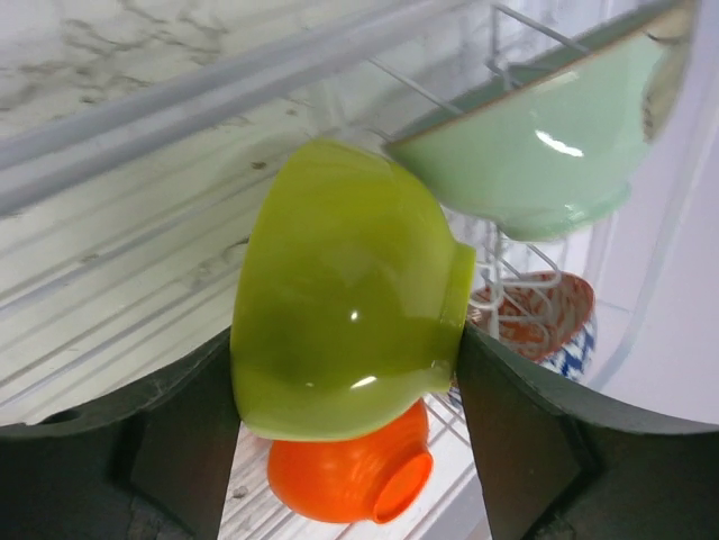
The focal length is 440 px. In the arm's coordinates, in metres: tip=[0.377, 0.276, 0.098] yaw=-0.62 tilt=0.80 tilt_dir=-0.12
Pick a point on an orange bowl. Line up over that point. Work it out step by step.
Orange bowl: at (371, 477)
Spot straight below the gripper: (351, 332)
Offset right in the image ≈ 0.024 m
Offset up in the image ≈ -0.115 m
Image right, in the arm's axes = (cos(yaw), sin(yaw)) = (cos(-0.62), sin(-0.62)) = (0.814, -0.581)
Image up, in the arm's axes = (-sin(yaw), cos(yaw)) = (0.581, 0.814)
Move = offset right * image right + offset up * image up = 0.024 * (0.814, -0.581) + (-0.115) * (0.581, 0.814) = (-0.047, -0.108) m
Target = tip + move = (0.377, 0.276) + (-0.047, -0.108) = (0.330, 0.168) m
Distance to move = sqrt((-0.047)^2 + (-0.108)^2) = 0.118 m
Lined up before the move (within 0.02 m)? 0.118 >= 0.02, so no
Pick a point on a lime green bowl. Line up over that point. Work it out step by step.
Lime green bowl: at (353, 291)
Spot straight below the gripper: (351, 332)
Offset right in the image ≈ -0.013 m
Offset up in the image ≈ 0.029 m
Image right, in the arm's axes = (cos(yaw), sin(yaw)) = (cos(-0.62), sin(-0.62)) = (0.814, -0.581)
Image up, in the arm's axes = (-sin(yaw), cos(yaw)) = (0.581, 0.814)
Move = offset right * image right + offset up * image up = -0.013 * (0.814, -0.581) + 0.029 * (0.581, 0.814) = (0.006, 0.031) m
Target = tip + move = (0.377, 0.276) + (0.006, 0.031) = (0.383, 0.307) m
Distance to move = sqrt(0.006^2 + 0.031^2) = 0.032 m
Lined up before the move (within 0.02 m)? 0.032 >= 0.02, so no
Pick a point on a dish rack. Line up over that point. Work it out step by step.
Dish rack: at (138, 168)
Spot straight below the gripper: (351, 332)
Offset right in the image ≈ -0.031 m
Offset up in the image ≈ 0.045 m
Image right, in the arm's axes = (cos(yaw), sin(yaw)) = (cos(-0.62), sin(-0.62)) = (0.814, -0.581)
Image up, in the arm's axes = (-sin(yaw), cos(yaw)) = (0.581, 0.814)
Move = offset right * image right + offset up * image up = -0.031 * (0.814, -0.581) + 0.045 * (0.581, 0.814) = (0.001, 0.055) m
Target = tip + move = (0.377, 0.276) + (0.001, 0.055) = (0.378, 0.331) m
Distance to move = sqrt(0.001^2 + 0.055^2) = 0.055 m
Lined up before the move (within 0.02 m)? 0.055 >= 0.02, so no
